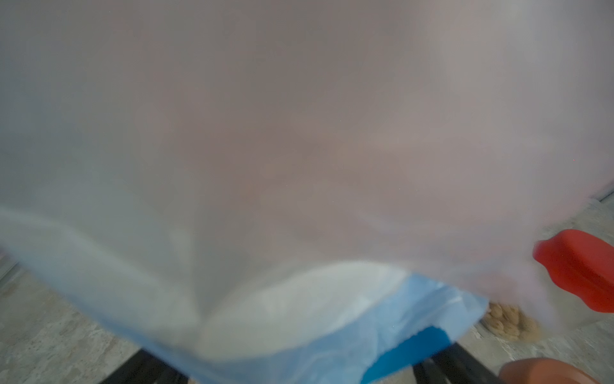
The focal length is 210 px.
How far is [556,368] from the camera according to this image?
13.8cm

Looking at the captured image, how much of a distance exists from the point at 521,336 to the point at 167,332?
0.368 m

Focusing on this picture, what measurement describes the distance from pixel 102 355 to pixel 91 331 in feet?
0.085

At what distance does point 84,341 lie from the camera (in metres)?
0.191

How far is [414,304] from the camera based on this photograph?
77 millimetres

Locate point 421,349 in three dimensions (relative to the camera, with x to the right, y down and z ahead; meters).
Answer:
(0.045, 0.054, 0.081)

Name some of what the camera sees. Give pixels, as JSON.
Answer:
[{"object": "liner", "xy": [266, 149]}]

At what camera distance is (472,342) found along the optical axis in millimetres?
247

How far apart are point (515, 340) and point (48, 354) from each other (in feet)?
1.563

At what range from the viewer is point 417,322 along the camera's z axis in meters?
0.089

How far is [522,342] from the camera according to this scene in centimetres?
25.6

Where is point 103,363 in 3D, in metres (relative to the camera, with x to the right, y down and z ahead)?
(-0.171, 0.135, 0.184)

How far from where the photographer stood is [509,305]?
254mm

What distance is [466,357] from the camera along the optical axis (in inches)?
2.62
